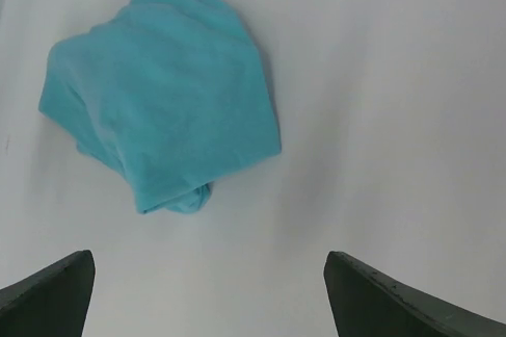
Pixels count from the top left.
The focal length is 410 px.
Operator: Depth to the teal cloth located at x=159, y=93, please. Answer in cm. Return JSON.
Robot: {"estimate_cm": 32.9}
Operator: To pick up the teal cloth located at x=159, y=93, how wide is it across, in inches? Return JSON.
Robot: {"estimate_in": 7.7}
